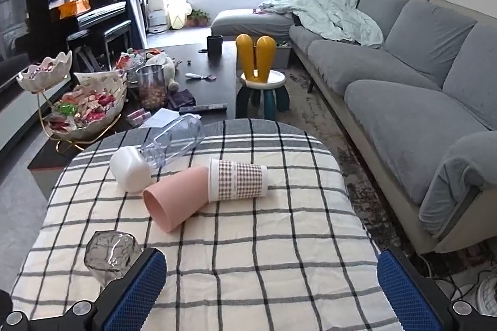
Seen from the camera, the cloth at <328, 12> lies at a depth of 76.9 inches.
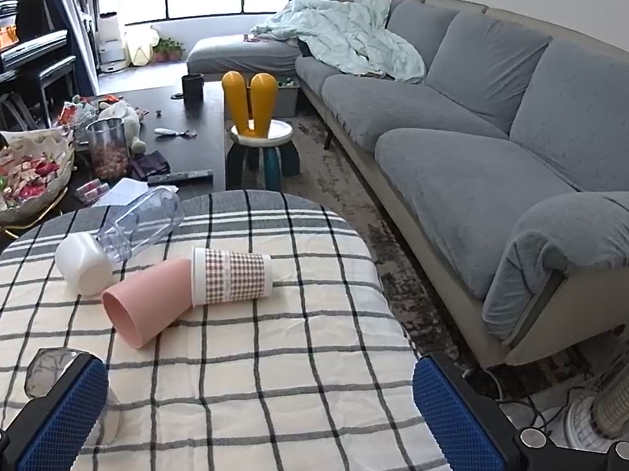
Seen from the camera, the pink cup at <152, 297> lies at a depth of 15.3 inches.
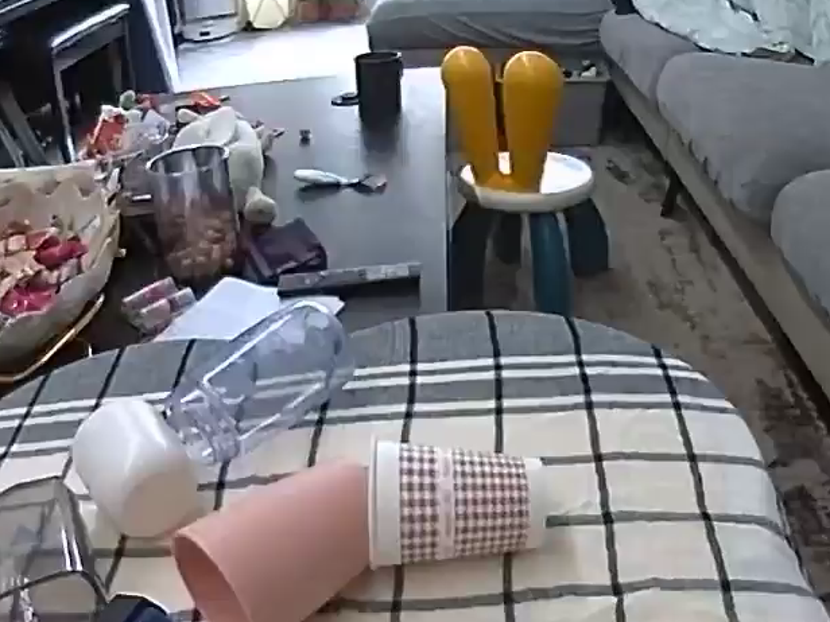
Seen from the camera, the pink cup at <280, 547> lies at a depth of 14.9 inches.
